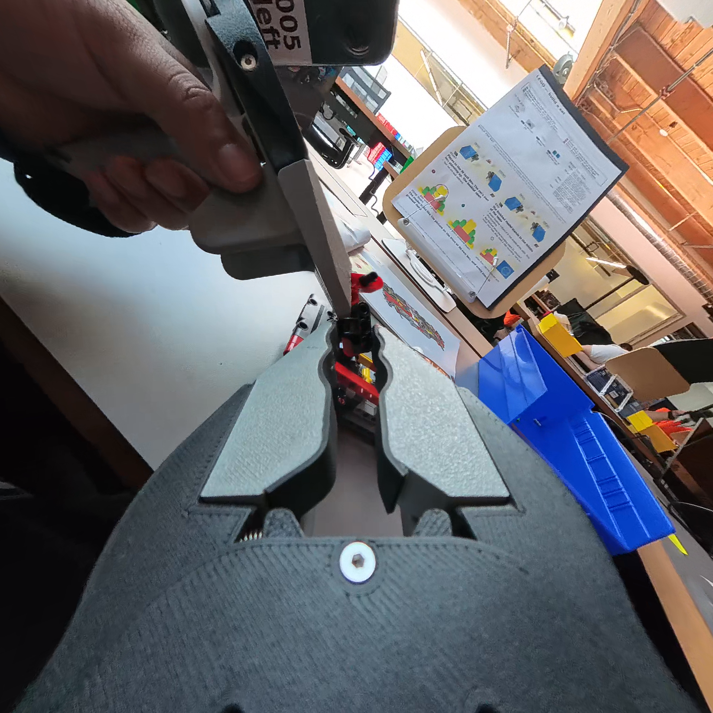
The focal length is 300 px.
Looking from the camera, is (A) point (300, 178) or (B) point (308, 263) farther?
(B) point (308, 263)

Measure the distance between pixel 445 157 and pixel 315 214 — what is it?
23.28 inches

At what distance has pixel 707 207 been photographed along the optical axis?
14.345 ft

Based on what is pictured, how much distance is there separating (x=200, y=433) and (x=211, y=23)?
5.51 inches

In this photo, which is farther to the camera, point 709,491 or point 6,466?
point 709,491

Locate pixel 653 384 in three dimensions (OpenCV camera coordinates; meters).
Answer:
(1.604, 0.153, 1.615)

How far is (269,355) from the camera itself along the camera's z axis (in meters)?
0.229

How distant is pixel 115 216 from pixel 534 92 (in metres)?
0.819

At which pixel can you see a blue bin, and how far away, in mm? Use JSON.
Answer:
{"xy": [571, 436], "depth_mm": 534}

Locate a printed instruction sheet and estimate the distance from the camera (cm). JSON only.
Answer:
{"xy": [509, 185], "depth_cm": 58.8}

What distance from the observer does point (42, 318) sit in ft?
0.473

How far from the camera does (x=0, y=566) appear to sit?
0.148 metres

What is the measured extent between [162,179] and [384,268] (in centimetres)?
44.1

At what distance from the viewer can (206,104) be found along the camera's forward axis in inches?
4.47

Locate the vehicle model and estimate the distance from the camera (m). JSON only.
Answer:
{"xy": [355, 382], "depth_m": 0.199}

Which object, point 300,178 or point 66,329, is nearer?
point 300,178

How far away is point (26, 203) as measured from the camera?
175 millimetres

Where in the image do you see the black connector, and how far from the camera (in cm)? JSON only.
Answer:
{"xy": [357, 322], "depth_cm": 13.6}

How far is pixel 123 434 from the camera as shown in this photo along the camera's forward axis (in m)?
0.137

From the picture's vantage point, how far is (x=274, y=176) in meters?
0.129

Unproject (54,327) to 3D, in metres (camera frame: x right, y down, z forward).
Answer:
(-0.147, -0.014, 0.145)
